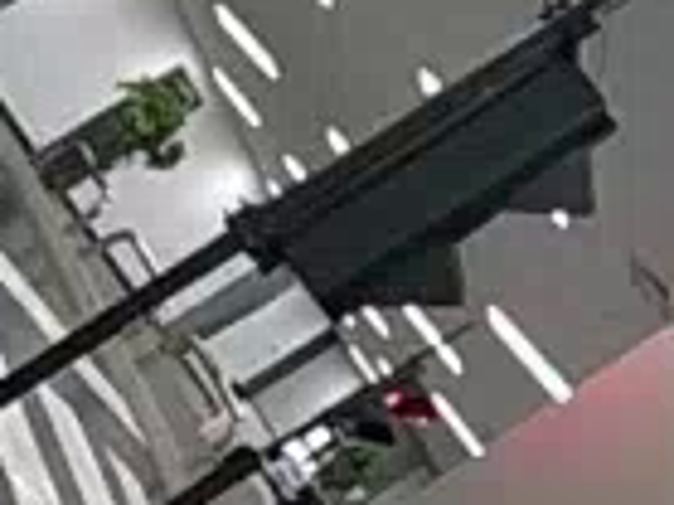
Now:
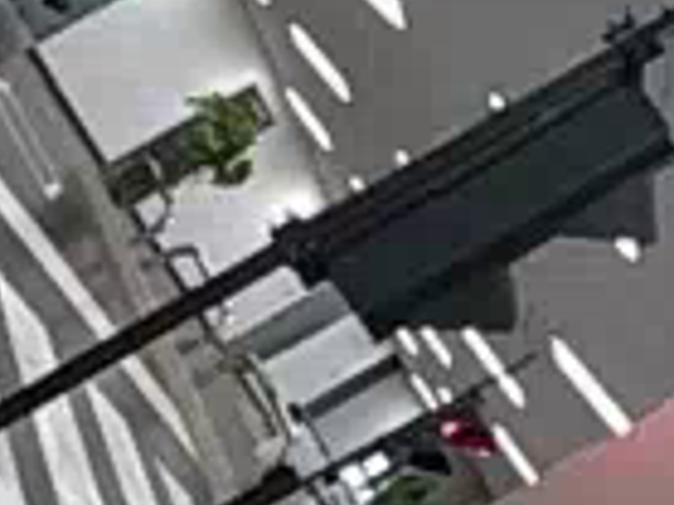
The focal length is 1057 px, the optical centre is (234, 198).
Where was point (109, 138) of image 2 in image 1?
[37, 125]
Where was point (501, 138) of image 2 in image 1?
[444, 118]
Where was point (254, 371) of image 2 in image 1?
[196, 351]
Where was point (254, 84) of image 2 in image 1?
[182, 66]
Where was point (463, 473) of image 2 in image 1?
[406, 442]
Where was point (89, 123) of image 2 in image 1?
[16, 110]
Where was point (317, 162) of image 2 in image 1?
[246, 139]
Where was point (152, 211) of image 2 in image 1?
[86, 196]
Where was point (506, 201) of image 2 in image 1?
[453, 182]
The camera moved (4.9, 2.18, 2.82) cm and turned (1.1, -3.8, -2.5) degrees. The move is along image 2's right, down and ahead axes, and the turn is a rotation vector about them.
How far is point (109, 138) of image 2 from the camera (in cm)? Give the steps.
Match in image 1: (37, 125)
Lens distortion: small
Without the rotation = (37, 125) rotated by (-1.1, 3.8, 2.5) degrees = (112, 139)
Disparity in x = 112 - 109 = 3 px, too small to triangulate
Depth ~ 795.9 cm
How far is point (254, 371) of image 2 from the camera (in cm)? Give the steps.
Match in image 1: (196, 351)
Lens distortion: small
Without the rotation = (196, 351) rotated by (-1.1, 3.8, 2.5) degrees = (259, 371)
Disparity in x = 259 - 254 = 5 px, too small to triangulate
Depth ~ 1017.6 cm
